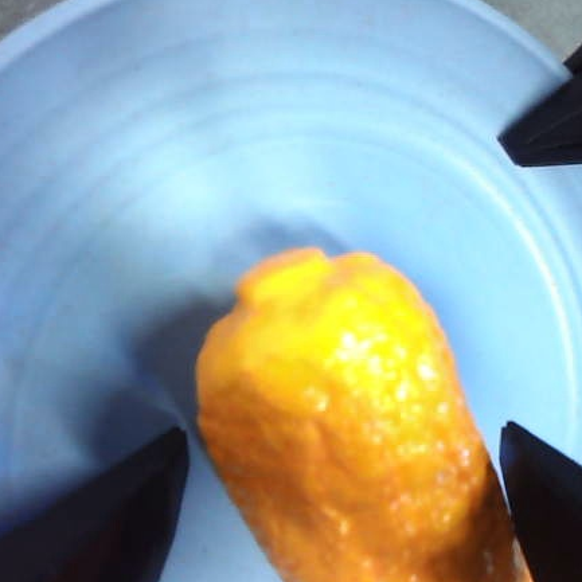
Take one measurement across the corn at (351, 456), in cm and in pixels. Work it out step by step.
True size ≈ 5.0 cm
Opposite edges: (233, 499), (469, 414)
Apparent size = √((469 - 233)² + (499 - 414)²) = 251 px
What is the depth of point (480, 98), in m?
0.165
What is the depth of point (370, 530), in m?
0.110
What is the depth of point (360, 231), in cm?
16.7
